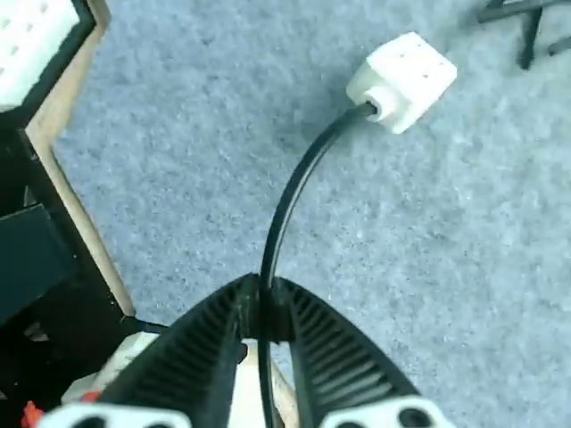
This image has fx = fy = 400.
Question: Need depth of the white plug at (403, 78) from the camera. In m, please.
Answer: 0.147m

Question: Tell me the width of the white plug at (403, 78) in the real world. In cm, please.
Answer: 3.1cm

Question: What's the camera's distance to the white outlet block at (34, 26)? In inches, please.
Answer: 6.1in

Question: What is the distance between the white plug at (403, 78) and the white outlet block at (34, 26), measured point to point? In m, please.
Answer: 0.143m

